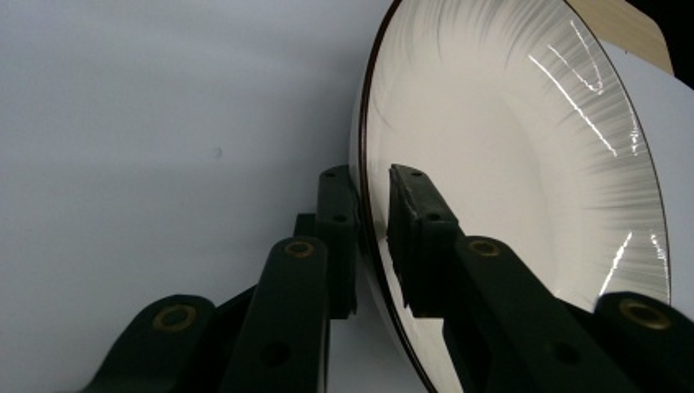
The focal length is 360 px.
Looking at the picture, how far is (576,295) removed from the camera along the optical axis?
16.4 centimetres

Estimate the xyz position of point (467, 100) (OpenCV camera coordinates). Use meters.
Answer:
(0.052, -0.042, 0.155)

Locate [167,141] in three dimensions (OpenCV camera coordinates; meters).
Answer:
(-0.049, -0.015, 0.098)

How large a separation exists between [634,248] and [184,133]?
0.202 m

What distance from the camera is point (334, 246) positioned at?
0.075 metres

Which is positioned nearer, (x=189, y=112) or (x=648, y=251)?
(x=189, y=112)

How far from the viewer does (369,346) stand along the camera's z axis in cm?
10.6

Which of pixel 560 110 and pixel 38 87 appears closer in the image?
pixel 38 87

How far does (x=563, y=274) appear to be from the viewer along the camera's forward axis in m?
0.166

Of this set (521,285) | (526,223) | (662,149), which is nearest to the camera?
(521,285)

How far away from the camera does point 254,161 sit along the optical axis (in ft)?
0.357

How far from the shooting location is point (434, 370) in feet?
0.346

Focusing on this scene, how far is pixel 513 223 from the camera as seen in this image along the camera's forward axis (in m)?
0.156

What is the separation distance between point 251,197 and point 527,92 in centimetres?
14.1

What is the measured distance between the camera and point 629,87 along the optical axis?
247 millimetres

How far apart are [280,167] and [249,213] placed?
0.018 metres

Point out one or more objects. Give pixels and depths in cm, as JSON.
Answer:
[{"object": "plate", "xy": [506, 164], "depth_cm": 16.1}]

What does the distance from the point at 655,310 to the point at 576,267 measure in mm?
122
